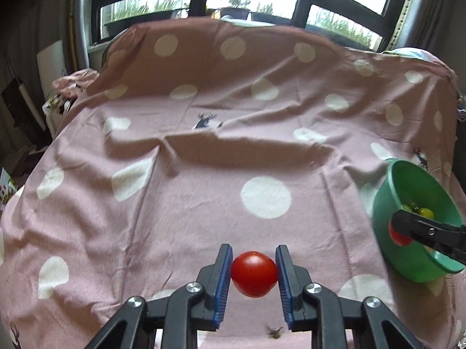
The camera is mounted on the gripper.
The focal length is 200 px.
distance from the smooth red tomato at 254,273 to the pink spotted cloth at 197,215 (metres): 0.14
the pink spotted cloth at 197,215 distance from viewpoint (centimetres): 23
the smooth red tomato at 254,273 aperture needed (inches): 1
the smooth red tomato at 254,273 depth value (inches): 4
